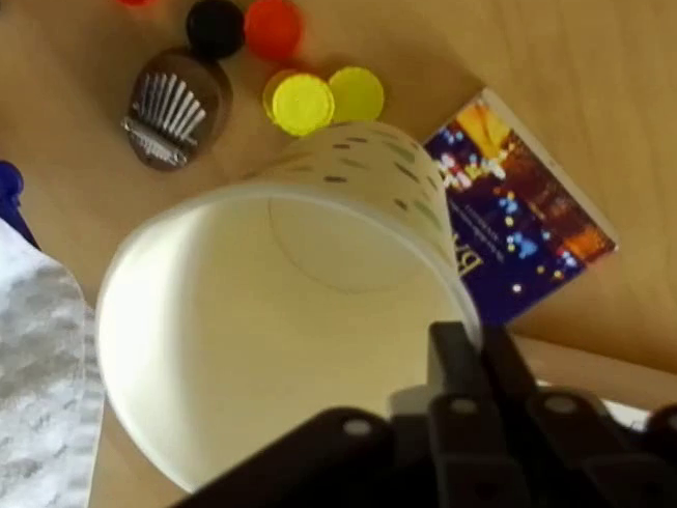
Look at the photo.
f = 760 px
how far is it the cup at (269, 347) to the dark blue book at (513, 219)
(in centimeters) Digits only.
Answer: 20.8
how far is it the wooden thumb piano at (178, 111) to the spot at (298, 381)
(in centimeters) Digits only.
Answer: 24.0
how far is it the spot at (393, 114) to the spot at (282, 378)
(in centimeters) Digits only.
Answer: 22.5
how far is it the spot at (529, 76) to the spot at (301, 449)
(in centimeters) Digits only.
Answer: 31.1
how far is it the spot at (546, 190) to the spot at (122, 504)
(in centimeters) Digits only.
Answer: 39.4
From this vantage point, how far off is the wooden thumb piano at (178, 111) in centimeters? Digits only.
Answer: 41.4
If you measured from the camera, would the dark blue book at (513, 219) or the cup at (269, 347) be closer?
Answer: cup
